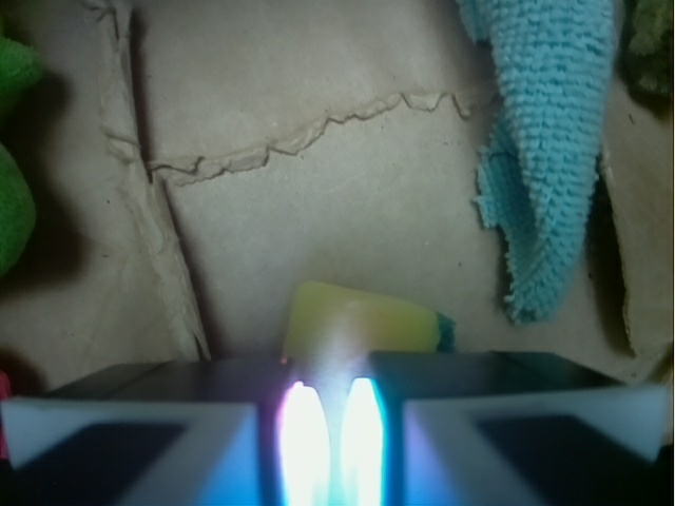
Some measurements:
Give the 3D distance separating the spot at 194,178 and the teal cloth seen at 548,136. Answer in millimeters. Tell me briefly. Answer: Going straight from the spot at 194,178 to the teal cloth seen at 548,136 covers 76 mm.
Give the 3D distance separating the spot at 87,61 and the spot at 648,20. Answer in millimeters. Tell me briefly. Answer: Going straight from the spot at 87,61 to the spot at 648,20 covers 144 mm.
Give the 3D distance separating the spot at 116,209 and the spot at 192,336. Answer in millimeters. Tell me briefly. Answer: Going straight from the spot at 116,209 to the spot at 192,336 covers 35 mm.
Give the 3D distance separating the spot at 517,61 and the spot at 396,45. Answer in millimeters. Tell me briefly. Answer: Going straight from the spot at 517,61 to the spot at 396,45 covers 34 mm.
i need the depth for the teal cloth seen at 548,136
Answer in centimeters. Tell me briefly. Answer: The camera sees the teal cloth seen at 548,136 at a depth of 6.3 cm.
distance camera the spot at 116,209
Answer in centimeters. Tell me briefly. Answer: The camera is separated from the spot at 116,209 by 8.0 cm.
